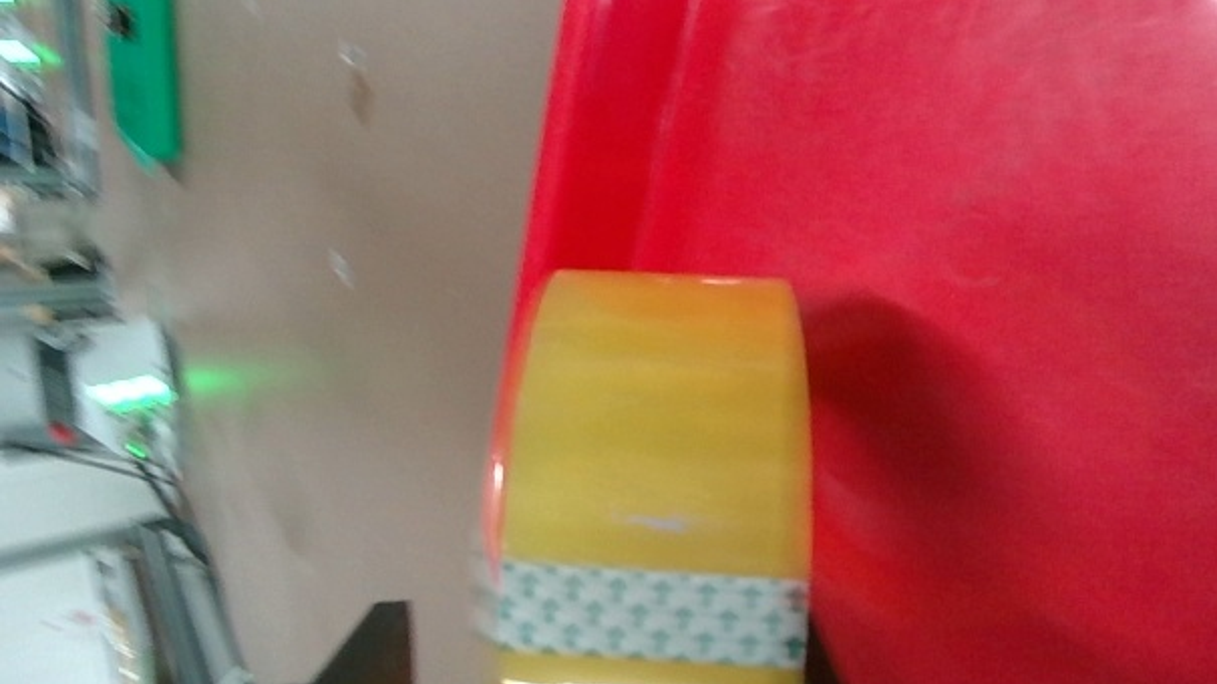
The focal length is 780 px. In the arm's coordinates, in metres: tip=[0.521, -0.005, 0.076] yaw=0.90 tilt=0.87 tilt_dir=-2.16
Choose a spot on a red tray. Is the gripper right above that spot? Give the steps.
Red tray: pixel (968, 101)
Where the gripper would land: (819, 538)
Error right in the picture ≈ 0.036 m
Error up in the picture ≈ 0.111 m
Picture right, in the arm's axes = (cos(yaw), sin(yaw)) = (cos(0.90), sin(0.90)) = (0.622, 0.783)
Picture up, in the arm's axes = (-sin(yaw), cos(yaw)) = (-0.783, 0.622)
Move = error right · picture right + error up · picture up = 0.036 · (0.622, 0.783) + 0.111 · (-0.783, 0.622) = (-0.065, 0.097) m
Target = tip + move = (0.521, -0.005) + (-0.065, 0.097) = (0.456, 0.092) m
Length of the move = √((-0.065)² + 0.097²) = 0.117 m
Lined up (within 0.02 m)? 0.117 ≥ 0.02, so no
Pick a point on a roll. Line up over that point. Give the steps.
Roll: pixel (650, 532)
Where the gripper would land: (819, 538)
Error right in the picture ≈ 0.032 m, ignoring height (the point only appears left of the landing spot because of the viewpoint)
Error up in the picture ≈ 0.038 m
Picture right, in the arm's axes = (cos(yaw), sin(yaw)) = (cos(0.90), sin(0.90)) = (0.622, 0.783)
Picture up, in the arm's axes = (-sin(yaw), cos(yaw)) = (-0.783, 0.622)
Move = error right · picture right + error up · picture up = 0.032 · (0.622, 0.783) + 0.038 · (-0.783, 0.622) = (-0.010, 0.049) m
Target = tip + move = (0.521, -0.005) + (-0.010, 0.049) = (0.511, 0.044) m
Length of the move = √((-0.010)² + 0.049²) = 0.050 m
Lined up already (within 0.02 m)? 0.050 ≥ 0.02, so no
